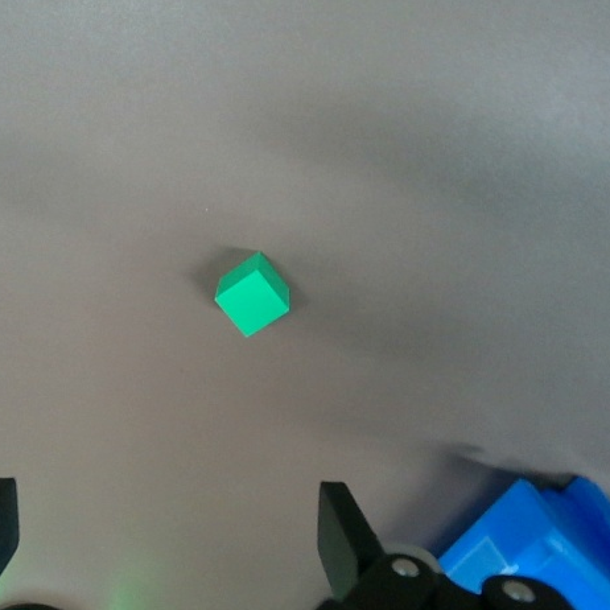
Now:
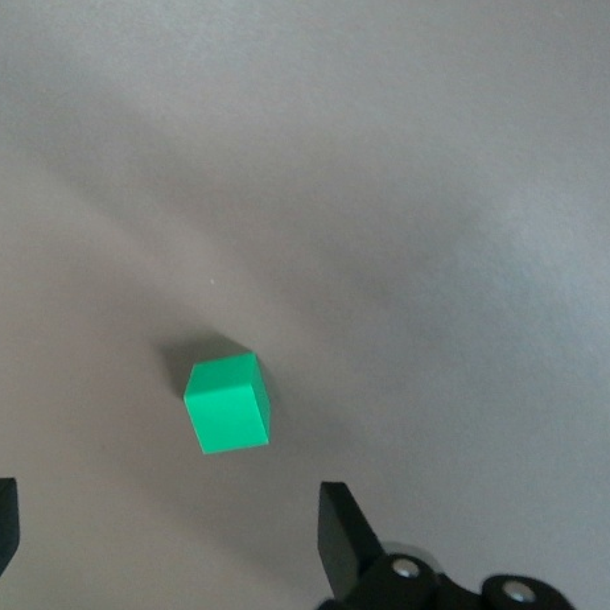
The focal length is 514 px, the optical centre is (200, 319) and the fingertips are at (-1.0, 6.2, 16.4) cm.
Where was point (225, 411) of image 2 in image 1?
[249, 297]
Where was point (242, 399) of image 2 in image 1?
[256, 283]
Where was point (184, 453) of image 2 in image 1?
[233, 343]
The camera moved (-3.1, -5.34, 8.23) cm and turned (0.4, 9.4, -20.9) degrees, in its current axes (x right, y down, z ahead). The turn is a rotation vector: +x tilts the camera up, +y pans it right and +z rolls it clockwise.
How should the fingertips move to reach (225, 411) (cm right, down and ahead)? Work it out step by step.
In image 1: (249, 297)
Lens distortion: small
Corrected for the turn = (249, 297) rotated by (-0.4, -9.4, 20.9) degrees = (170, 304)
Disparity in y = 304 − 411 = -107 px
Pixels from centre = 304 − 319 = -15 px
Depth = (focal length × move down − pixels from centre × move ahead) / disparity = (514 × (-5.34) − (-15) × 8.23) / (-107) = (-2744.76 − (-123.45)) / (-107) = -2621.31 / (-107) = 24.5 cm
Right of the camera = (x − centre x) × depth / focal length = (225 − 200) × 24.5 / 514 = 1.2 cm
Down from the camera = (y − centre y) × depth / focal length = (411 − 319) × 24.5 / 514 = 4.4 cm
Offset = (right, down, depth) − fingertips = (1.2, 4.4, 24.5) − (-1.0, 6.2, 16.4) = (2.2, -1.8, 8.1) cm
Would closing now pinch that exact spot? no
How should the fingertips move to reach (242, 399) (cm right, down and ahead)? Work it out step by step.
In image 1: (256, 283)
Lens distortion: small
Corrected for the turn = (256, 283) rotated by (-0.4, -9.4, 20.9) degrees = (182, 294)
Disparity in y = 294 − 399 = -105 px
Pixels from centre = 294 − 319 = -25 px
Depth = (focal length × move down − pixels from centre × move ahead) / disparity = (514 × (-5.34) − (-25) × 8.23) / (-105) = (-2744.76 − (-205.75)) / (-105) = -2539.01 / (-105) = 24.2 cm
Right of the camera = (x − centre x) × depth / focal length = (242 − 200) × 24.2 / 514 = 2.0 cm
Down from the camera = (y − centre y) × depth / focal length = (399 − 319) × 24.2 / 514 = 3.8 cm
Offset = (right, down, depth) − fingertips = (2.0, 3.8, 24.2) − (-1.0, 6.2, 16.4) = (3.0, -2.4, 7.8) cm
Would closing now pinch that exact spot? no
